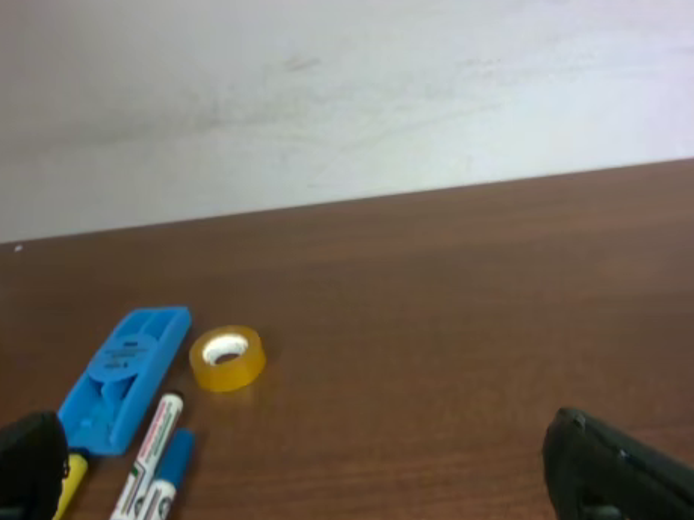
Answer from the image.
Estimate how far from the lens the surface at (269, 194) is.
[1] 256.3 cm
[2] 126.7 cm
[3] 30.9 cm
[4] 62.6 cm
[4] 62.6 cm
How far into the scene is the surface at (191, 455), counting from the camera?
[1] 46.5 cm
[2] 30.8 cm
[2] 30.8 cm
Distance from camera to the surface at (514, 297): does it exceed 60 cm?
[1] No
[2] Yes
[1] No
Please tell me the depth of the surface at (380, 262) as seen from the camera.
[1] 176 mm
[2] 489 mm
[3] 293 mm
[2] 489 mm
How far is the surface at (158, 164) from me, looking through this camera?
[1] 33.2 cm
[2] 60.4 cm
[2] 60.4 cm
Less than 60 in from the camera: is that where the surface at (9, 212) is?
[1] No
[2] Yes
[2] Yes
